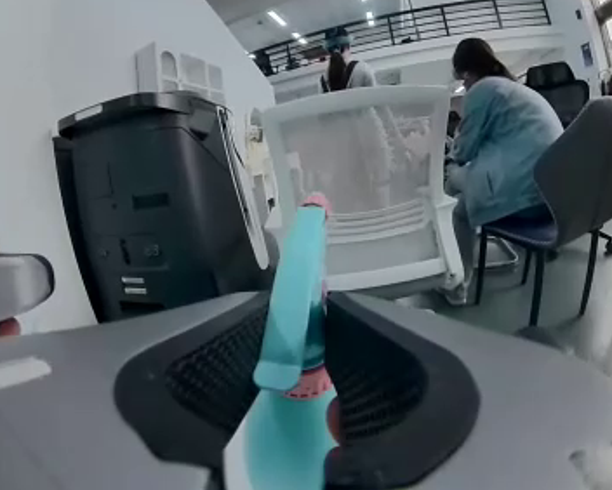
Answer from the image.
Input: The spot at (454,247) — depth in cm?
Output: around 66.4 centimeters
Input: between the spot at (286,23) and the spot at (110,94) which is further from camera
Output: the spot at (286,23)
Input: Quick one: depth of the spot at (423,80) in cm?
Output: around 459.4 centimeters
